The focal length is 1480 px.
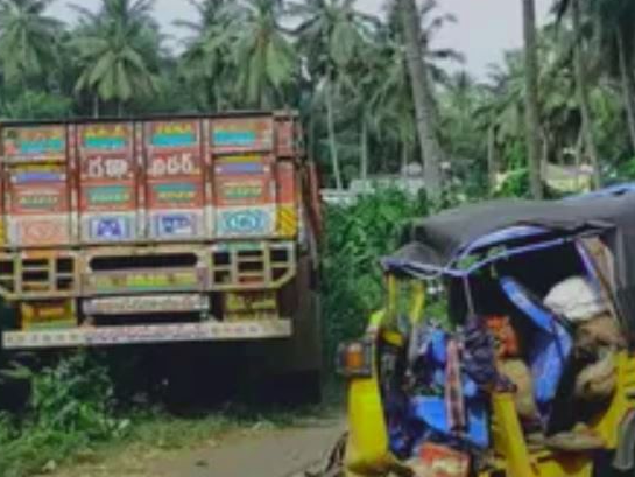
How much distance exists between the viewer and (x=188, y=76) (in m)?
73.0

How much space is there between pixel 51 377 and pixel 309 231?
2492mm

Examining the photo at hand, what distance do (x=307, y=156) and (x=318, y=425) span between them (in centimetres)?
234

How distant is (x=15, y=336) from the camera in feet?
36.3

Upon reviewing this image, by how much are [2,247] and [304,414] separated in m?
2.81

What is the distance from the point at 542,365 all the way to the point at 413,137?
62117mm

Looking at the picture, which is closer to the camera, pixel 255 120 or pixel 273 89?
pixel 255 120

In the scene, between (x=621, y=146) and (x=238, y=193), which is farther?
(x=621, y=146)

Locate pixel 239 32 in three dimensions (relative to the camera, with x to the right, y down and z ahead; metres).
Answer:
(-3.63, -9.60, 68.84)

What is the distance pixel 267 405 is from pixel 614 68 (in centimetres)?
3832

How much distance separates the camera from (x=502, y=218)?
7.91 m

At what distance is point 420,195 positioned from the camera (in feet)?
84.9

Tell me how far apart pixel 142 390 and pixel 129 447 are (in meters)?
1.66

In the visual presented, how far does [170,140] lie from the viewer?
1140cm

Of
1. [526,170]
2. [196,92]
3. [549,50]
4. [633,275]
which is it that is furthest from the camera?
[196,92]

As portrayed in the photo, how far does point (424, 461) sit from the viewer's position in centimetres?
774

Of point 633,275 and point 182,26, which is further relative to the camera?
point 182,26

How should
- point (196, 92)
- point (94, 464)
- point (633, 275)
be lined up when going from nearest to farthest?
point (633, 275), point (94, 464), point (196, 92)

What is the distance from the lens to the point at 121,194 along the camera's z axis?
11.3 metres

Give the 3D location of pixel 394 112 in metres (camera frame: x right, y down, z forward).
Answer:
(3.64, -5.95, 69.84)

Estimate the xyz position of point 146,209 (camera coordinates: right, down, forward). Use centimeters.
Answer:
(-130, -22, 1128)

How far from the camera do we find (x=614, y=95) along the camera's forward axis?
60.7 metres

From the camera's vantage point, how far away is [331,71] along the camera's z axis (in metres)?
69.6
